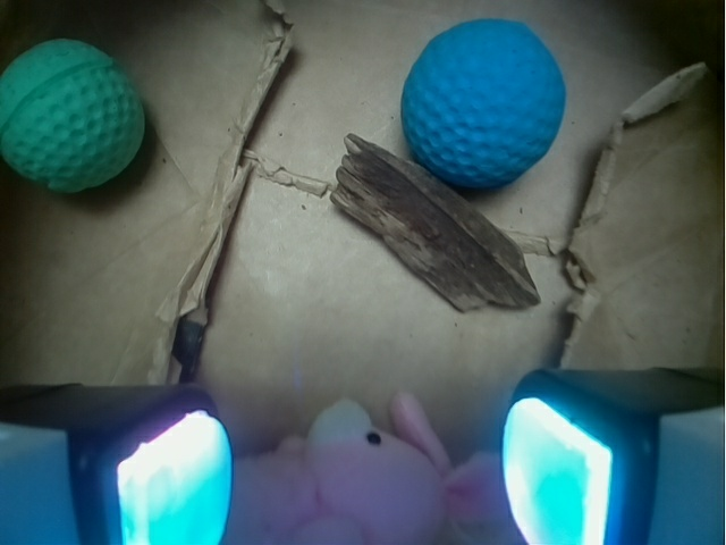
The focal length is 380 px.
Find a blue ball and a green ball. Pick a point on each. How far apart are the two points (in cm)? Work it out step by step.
Blue ball: at (484, 102), depth ≈ 7.9 cm
Green ball: at (70, 115), depth ≈ 8.5 cm
Gap across the image ≈ 9.7 cm
Depth gap = 8.5 − 7.9 = 0.6 cm
Distance = √(gap across the image² + depth gap²) = √(9.7² + 0.6²) = 9.7 cm
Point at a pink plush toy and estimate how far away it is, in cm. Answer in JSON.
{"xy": [364, 483], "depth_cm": 8.5}
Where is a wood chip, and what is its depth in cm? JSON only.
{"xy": [433, 226], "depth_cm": 10.1}
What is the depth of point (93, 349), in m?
0.115
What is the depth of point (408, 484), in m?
0.087
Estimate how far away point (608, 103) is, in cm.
11.1
